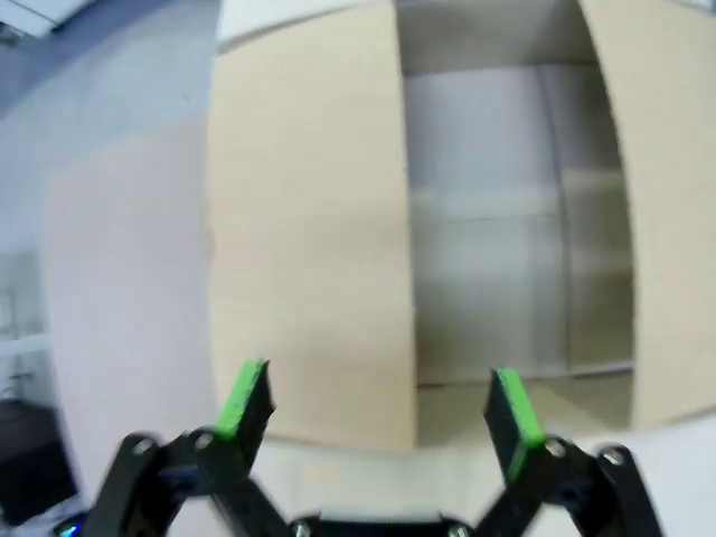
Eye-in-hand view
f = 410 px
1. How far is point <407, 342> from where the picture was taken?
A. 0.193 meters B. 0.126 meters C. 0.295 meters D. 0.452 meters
A. 0.193 meters
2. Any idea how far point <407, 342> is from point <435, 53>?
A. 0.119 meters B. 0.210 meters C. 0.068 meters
B. 0.210 meters
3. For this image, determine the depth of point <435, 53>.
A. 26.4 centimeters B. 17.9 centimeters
A. 26.4 centimeters
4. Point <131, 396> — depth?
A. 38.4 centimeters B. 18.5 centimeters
A. 38.4 centimeters
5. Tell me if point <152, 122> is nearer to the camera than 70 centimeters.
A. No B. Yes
A. No
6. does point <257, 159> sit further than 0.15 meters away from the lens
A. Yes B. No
A. Yes
